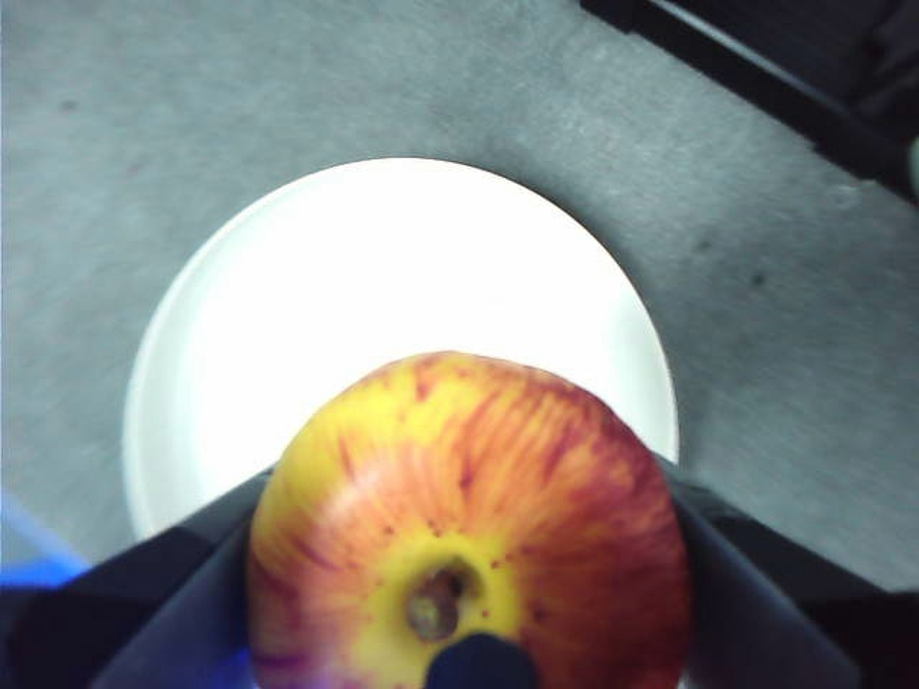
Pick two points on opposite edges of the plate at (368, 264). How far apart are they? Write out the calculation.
True size ~ 19.0 cm
Edges: (134, 366), (637, 293)
Apparent size = sqrt((637 - 134)**2 + (366 - 293)**2) = 508 px
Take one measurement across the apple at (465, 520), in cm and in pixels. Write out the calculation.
True size ~ 6.0 cm
Edges: (253, 520), (675, 520)
Apparent size = 675 - 253 = 422 px
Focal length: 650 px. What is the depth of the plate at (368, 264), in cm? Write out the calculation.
Distance = focal length * true size / apparent size = 650 * 19.0 / 508 = 24.3 cm
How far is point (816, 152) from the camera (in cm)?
25.3
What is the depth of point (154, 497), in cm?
25.0
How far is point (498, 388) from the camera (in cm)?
8.8
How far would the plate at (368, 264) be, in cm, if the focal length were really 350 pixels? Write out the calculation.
Distance = focal length * true size / apparent size = 350 * 19.0 / 508 = 13.1 cm
